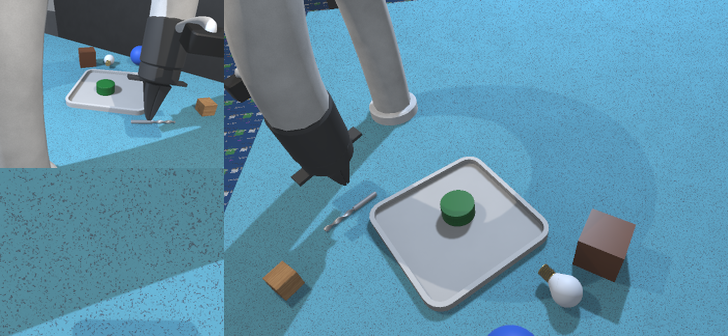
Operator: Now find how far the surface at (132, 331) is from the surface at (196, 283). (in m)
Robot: 0.041
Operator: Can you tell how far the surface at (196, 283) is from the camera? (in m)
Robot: 0.196
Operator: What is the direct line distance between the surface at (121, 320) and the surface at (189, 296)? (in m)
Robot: 0.037
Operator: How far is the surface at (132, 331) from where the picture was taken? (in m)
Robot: 0.193
